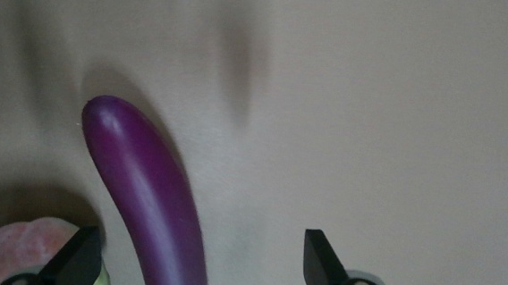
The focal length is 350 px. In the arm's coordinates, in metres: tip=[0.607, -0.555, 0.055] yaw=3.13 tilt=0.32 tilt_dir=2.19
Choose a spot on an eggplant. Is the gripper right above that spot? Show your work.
Eggplant: pixel (150, 204)
Where the gripper would land: (192, 198)
Gap right in the picture ≈ -0.023 m
Gap up in the picture ≈ 0.011 m
Picture right, in the arm's axes = (cos(yaw), sin(yaw)) = (cos(3.13), sin(3.13)) = (-1.000, 0.012)
Picture up, in the arm's axes = (-sin(yaw), cos(yaw)) = (-0.012, -1.000)
Move = gap right × picture right + gap up × picture up = -0.023 × (-1.000, 0.012) + 0.011 × (-0.012, -1.000) = (0.023, -0.011) m
Target = tip + move = (0.607, -0.555) + (0.023, -0.011) = (0.630, -0.566) m
Length of the move = √(0.023² + (-0.011)²) = 0.025 m
Lined up (within 0.02 m)? 0.025 ≥ 0.02, so no
